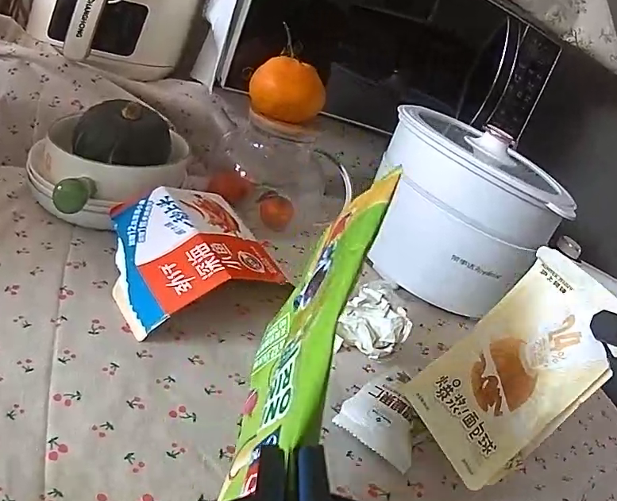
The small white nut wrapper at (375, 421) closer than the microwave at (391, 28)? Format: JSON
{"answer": true}

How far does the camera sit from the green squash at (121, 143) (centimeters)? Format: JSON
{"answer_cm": 42.7}

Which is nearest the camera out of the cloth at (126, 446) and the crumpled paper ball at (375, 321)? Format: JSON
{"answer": "cloth"}

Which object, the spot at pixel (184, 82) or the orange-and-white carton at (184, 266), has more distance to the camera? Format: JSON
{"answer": "spot at pixel (184, 82)"}

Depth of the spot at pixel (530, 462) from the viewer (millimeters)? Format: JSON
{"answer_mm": 379}

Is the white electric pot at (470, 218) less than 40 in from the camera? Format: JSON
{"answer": true}

